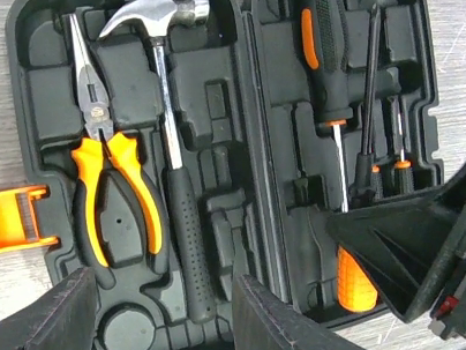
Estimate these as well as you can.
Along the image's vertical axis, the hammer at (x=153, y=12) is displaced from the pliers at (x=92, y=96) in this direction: up.
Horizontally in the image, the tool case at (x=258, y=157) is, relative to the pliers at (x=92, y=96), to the right.
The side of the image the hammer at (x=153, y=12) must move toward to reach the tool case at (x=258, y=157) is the right.
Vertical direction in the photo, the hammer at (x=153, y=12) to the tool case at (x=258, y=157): down.
